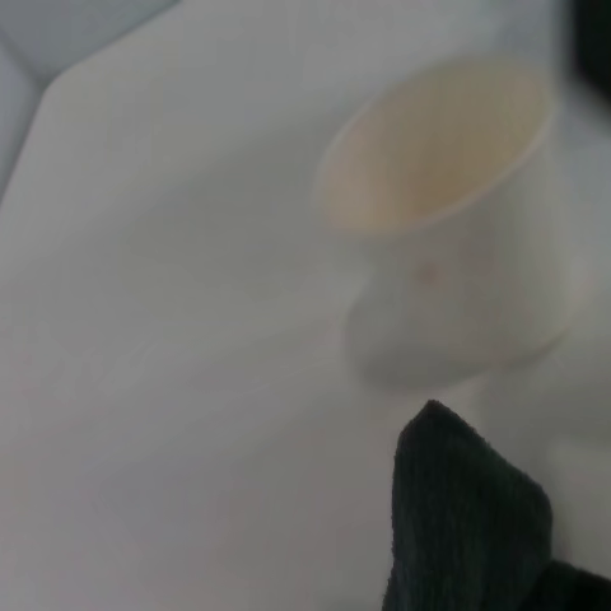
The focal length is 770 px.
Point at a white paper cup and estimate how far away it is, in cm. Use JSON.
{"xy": [448, 215], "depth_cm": 21.1}
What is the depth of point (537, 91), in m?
0.223
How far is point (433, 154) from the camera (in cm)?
25.8
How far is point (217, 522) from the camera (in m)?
0.291
